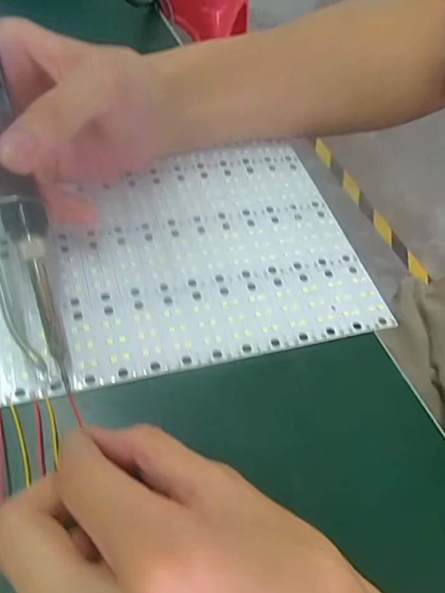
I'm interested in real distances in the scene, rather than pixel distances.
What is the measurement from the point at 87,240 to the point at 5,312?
78mm

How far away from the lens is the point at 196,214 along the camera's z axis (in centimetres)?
27.3

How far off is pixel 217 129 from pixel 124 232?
9.6 cm

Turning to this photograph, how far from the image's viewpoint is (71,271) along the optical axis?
233 millimetres

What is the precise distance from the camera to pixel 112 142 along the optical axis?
0.252 metres

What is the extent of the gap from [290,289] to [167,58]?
147 millimetres

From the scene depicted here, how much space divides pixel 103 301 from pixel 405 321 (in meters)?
0.287

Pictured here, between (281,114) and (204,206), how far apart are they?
0.291ft

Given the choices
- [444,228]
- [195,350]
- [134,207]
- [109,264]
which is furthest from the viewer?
[444,228]

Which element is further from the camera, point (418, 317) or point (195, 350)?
point (418, 317)

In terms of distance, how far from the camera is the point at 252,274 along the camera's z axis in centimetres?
25.3

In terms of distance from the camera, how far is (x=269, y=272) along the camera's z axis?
257 mm

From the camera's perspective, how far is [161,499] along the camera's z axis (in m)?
0.112

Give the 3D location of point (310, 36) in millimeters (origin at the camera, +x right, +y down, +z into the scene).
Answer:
(53, -164, 311)

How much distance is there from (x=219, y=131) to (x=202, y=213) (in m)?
0.062

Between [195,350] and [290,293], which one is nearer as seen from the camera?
[195,350]

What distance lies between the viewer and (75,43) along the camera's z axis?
0.223 meters

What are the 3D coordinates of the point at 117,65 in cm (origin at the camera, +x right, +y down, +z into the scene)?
(-5.4, -11.4, 23.2)

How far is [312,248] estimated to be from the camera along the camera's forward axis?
27.3 cm

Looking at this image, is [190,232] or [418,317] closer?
[190,232]

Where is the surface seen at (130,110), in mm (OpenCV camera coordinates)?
(-51, -98, 246)

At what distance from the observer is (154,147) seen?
11.24 inches

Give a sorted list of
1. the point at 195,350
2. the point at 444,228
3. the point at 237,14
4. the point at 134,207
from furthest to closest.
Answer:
1. the point at 444,228
2. the point at 237,14
3. the point at 134,207
4. the point at 195,350
